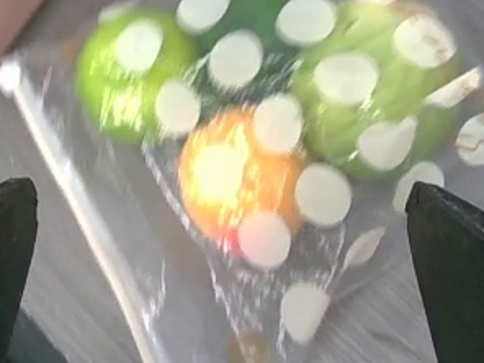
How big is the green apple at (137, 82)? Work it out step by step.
Actual size ≈ 7.4 cm
Endpoints: (132, 8), (141, 140)
Apparent size = √((141 - 132)² + (140 - 8)²) = 132 px
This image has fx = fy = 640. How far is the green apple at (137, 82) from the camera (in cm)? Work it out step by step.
Depth = focal length × actual size / apparent size = 640 × 7.4 / 132 = 35.9 cm
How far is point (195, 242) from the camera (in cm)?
34.1
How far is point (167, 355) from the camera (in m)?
0.323
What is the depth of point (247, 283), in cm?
32.3
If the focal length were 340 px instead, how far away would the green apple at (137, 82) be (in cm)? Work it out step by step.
Depth = focal length × actual size / apparent size = 340 × 7.4 / 132 = 19.1 cm
